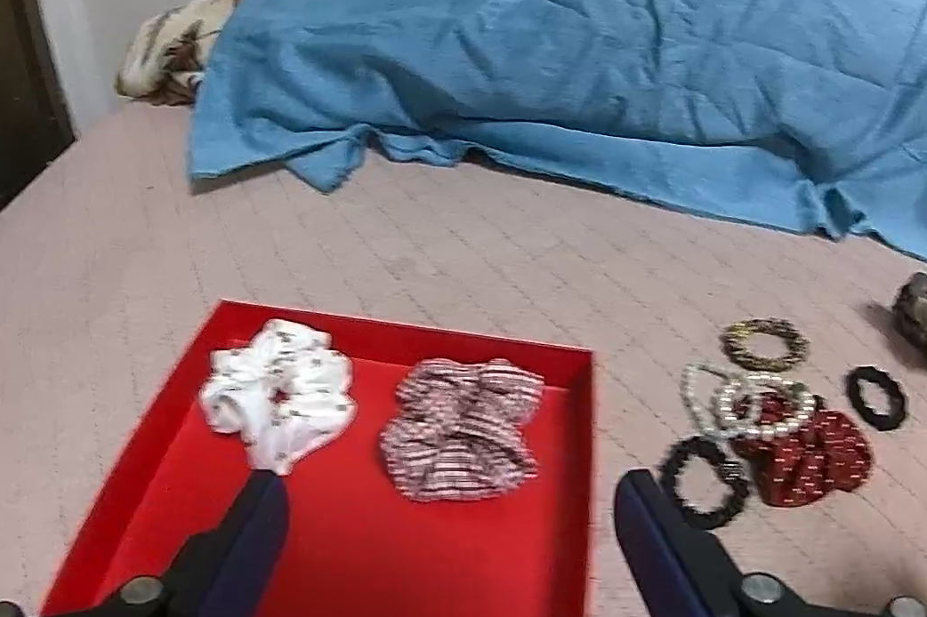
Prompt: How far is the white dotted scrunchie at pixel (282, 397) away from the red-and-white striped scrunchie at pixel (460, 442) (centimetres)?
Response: 10.0

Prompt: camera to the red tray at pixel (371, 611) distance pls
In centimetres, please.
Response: 22.4

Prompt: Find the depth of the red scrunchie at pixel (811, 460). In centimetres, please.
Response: 25.7

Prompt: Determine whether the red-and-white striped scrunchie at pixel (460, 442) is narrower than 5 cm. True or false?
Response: false

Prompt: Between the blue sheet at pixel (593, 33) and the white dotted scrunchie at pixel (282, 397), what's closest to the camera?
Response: white dotted scrunchie

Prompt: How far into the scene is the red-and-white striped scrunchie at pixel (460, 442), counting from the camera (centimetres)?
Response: 26.6

